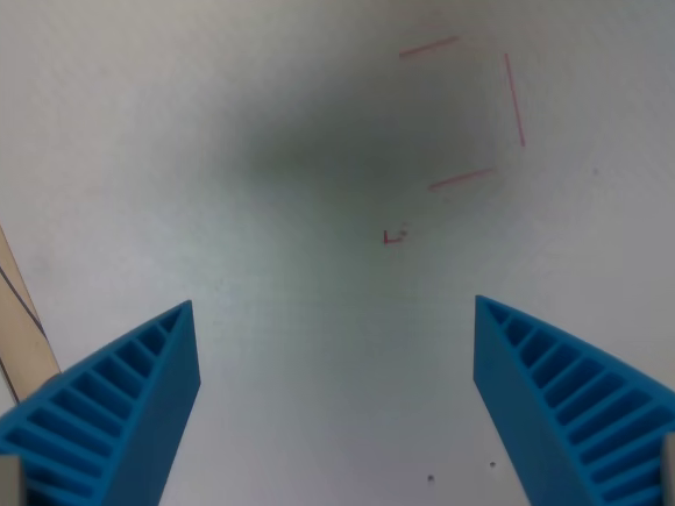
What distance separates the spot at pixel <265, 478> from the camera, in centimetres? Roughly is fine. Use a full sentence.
From where the picture was taken, the spot at pixel <265, 478> is about 41 cm away.
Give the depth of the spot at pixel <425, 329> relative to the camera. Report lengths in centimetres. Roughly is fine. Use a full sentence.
The distance between the lens and the spot at pixel <425, 329> is 38 cm.
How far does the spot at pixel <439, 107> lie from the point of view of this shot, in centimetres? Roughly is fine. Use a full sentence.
The z-distance from the camera to the spot at pixel <439, 107> is 34 cm.
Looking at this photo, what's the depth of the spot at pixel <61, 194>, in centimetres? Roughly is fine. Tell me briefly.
The depth of the spot at pixel <61, 194> is 35 cm.
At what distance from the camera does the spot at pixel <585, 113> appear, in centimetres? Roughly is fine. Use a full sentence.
The spot at pixel <585, 113> is at a depth of 34 cm.
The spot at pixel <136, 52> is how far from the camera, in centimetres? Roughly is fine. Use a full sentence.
Measured from the camera, the spot at pixel <136, 52> is 33 cm away.
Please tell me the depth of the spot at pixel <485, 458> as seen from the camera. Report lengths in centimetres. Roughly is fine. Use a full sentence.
The image puts the spot at pixel <485, 458> at a depth of 41 cm.
